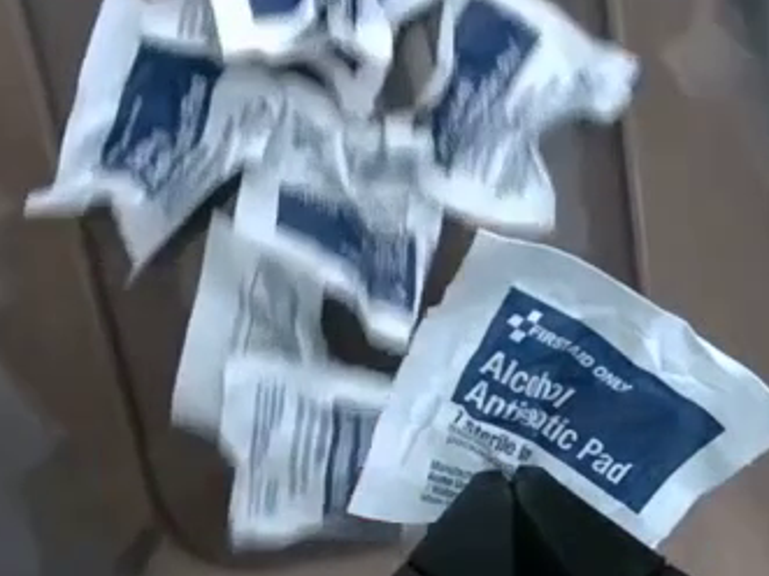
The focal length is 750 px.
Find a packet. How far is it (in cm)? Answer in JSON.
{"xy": [528, 75], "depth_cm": 15.2}
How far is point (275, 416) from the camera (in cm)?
16.3
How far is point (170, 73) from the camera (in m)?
0.15
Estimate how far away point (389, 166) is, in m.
0.15
